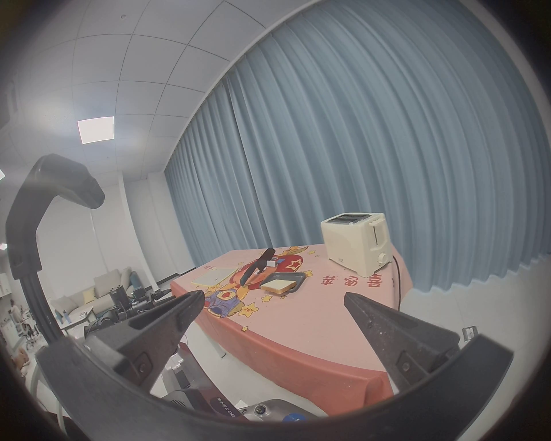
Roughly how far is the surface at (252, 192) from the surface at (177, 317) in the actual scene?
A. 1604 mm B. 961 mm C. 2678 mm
A
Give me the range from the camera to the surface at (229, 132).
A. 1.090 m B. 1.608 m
B
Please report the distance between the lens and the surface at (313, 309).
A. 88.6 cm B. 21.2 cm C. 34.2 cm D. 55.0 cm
C
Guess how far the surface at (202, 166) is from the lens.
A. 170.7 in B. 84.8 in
B
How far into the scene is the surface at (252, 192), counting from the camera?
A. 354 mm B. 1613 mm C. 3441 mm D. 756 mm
B
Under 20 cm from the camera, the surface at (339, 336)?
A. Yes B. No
B
